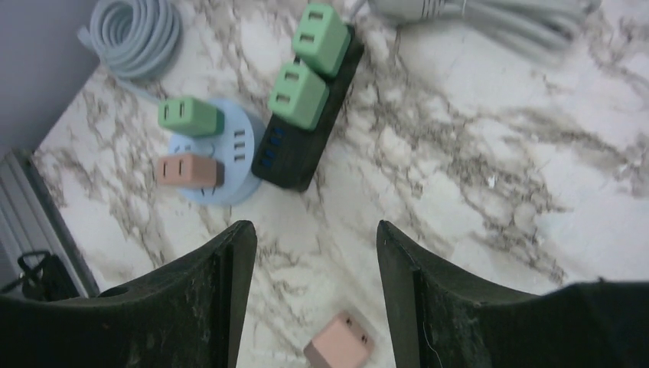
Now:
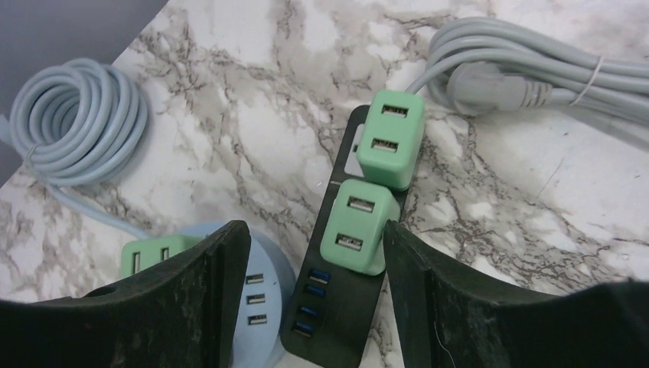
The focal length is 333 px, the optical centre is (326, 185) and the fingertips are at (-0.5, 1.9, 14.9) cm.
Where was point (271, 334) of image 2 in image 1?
[247, 166]
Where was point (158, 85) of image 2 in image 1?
[187, 5]
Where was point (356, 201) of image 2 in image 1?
[289, 75]
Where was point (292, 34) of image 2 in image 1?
out of view
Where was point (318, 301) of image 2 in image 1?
[276, 148]
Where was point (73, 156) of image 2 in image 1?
[130, 56]
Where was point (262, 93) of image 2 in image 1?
[258, 11]
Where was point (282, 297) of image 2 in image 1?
[255, 142]
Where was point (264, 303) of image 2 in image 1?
[244, 147]
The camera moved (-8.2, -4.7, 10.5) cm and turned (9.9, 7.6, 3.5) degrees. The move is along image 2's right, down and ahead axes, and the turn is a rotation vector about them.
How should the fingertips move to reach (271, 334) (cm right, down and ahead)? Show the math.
Same point in image 1: (247, 166)
Lens distortion: small
Corrected for the turn = (247, 166) rotated by (-9.9, -7.6, -3.5) degrees = (198, 231)
Disparity in y = 231 - 334 = -103 px
Pixels from centre = 231 - 185 = 46 px
Depth = (focal length * move down - pixels from centre * move ahead) / disparity = (333 * (-4.7) - 46 * 10.5) / (-103) = (-1565.1 - 483) / (-103) = -2048.1 / (-103) = 19.9 cm
Right of the camera = (x - centre x) * depth / focal length = (271 - 326) * 19.9 / 333 = -3.3 cm
Down from the camera = (y - centre y) * depth / focal length = (334 - 185) * 19.9 / 333 = 8.9 cm
Offset = (right, down, depth) - fingertips = (-3.3, 8.9, 19.9) - (-0.5, 1.9, 14.9) = (-2.8, 7.0, 5.0) cm
Between the fingers? no
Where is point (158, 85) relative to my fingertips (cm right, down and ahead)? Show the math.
Same point in image 1: (187, 5)
Lens distortion: small
Corrected for the turn = (187, 5) rotated by (-9.9, -7.6, -3.5) degrees = (135, 74)
Disparity in x = 135 - 158 = -23 px
Pixels from centre = 135 - 326 = -191 px
Depth = (focal length * move right - pixels from centre * move ahead) / disparity = (333 * (-8.2) - (-191) * 10.5) / (-23) = (-2730.6 - (-2005.5)) / (-23) = -725.1 / (-23) = 31.5 cm
Right of the camera: about -16.1 cm
Down from the camera: about -9.6 cm
Offset = (right, down, depth) - fingertips = (-16.1, -9.6, 31.5) - (-0.5, 1.9, 14.9) = (-15.6, -11.5, 16.6) cm
Between the fingers? no
